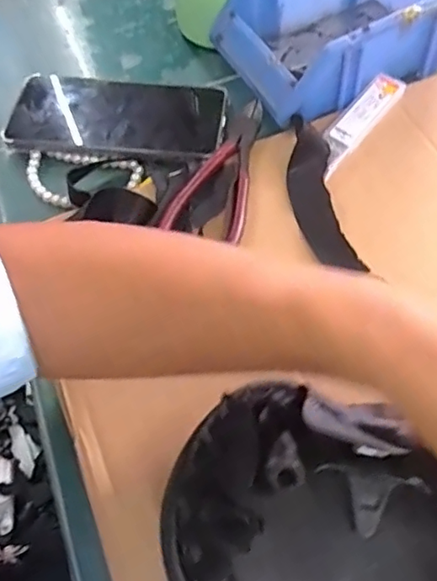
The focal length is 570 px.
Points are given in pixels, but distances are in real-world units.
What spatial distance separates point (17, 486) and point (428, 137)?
93.3cm

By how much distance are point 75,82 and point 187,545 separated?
35.8 centimetres

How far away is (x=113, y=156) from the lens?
0.424 metres

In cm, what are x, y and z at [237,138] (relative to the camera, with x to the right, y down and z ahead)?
(1.4, -11.4, 40.9)

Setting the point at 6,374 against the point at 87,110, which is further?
the point at 87,110

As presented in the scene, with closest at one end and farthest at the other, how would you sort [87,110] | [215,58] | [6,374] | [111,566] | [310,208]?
1. [6,374]
2. [111,566]
3. [310,208]
4. [87,110]
5. [215,58]

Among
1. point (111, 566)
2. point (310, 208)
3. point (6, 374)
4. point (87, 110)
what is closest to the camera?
point (6, 374)

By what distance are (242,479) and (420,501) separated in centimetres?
8.4

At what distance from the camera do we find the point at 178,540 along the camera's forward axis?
0.797ft

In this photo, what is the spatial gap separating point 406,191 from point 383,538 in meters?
0.237

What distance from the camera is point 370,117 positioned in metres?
0.408

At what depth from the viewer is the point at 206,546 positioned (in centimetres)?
24.0

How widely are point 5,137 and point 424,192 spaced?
31.4 cm

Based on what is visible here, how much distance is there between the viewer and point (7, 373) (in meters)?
0.239

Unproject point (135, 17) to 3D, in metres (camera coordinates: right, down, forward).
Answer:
(-0.079, -0.261, 0.519)

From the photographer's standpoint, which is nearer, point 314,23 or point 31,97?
point 31,97

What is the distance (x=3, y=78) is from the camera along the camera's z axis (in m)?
0.484

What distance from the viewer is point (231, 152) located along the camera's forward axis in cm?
40.3

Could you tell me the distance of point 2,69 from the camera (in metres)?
0.488

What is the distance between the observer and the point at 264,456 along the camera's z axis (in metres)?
0.253

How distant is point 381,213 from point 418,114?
97 mm

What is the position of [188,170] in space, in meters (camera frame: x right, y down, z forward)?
(-0.021, -0.088, 0.406)

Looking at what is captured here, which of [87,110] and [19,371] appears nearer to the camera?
[19,371]
